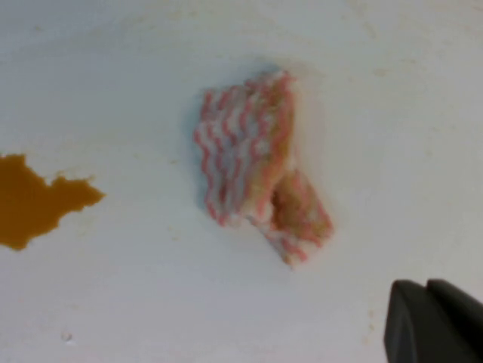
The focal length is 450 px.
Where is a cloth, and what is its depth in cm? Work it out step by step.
Position in the image: (256, 162)
Opposite edges: (235, 85), (278, 253)
Span in the image = sqrt((278 - 235)^2 + (253 - 85)^2) = 173 px
Physical span ≈ 12.4 cm
Depth = focal length * physical span / span in the image = 450 * 12.4 / 173 = 32.3 cm
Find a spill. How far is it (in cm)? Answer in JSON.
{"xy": [34, 200], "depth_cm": 36.1}
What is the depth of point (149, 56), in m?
0.354
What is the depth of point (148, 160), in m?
0.343
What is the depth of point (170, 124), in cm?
34.3
